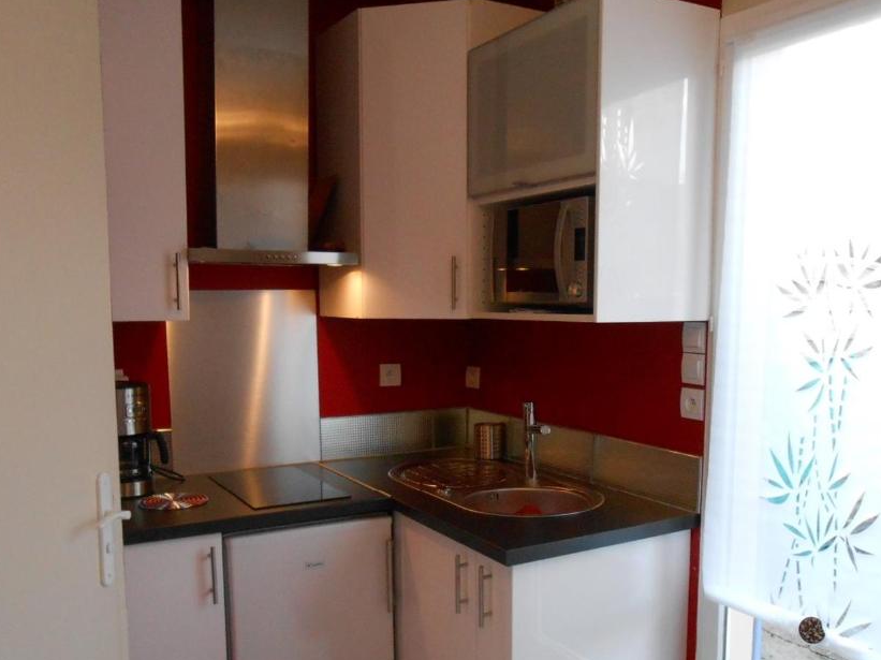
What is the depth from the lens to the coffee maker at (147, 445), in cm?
252.0
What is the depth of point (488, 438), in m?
3.053
